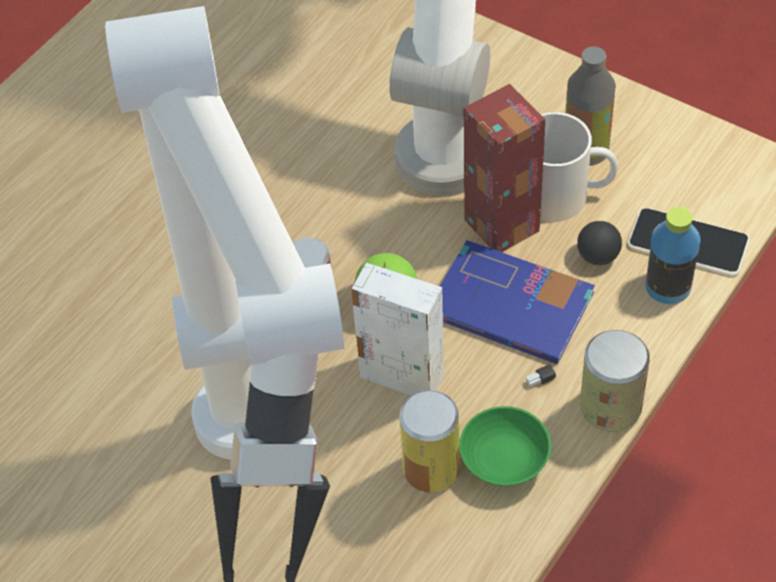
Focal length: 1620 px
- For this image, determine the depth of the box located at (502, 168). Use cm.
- ~194 centimetres
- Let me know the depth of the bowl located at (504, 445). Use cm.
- ~190 centimetres
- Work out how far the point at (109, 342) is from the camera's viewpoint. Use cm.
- ~201 centimetres
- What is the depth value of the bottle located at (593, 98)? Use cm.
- ~205 centimetres
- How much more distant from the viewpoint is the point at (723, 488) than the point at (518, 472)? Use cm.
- ~100 centimetres
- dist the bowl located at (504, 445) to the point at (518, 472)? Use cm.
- ~4 centimetres
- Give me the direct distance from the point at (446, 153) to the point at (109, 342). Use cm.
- ~49 centimetres
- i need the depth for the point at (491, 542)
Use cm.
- ~183 centimetres
